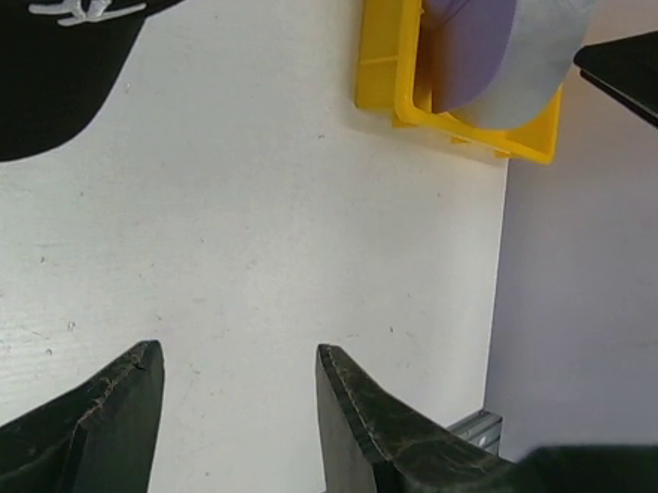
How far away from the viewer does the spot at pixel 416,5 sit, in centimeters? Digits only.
49.7
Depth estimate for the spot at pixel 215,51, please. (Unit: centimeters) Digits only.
41.1
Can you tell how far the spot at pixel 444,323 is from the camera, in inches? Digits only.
29.1
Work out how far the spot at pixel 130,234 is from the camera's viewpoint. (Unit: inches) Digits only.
14.5
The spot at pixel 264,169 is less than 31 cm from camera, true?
No
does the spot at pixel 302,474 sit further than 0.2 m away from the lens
Yes
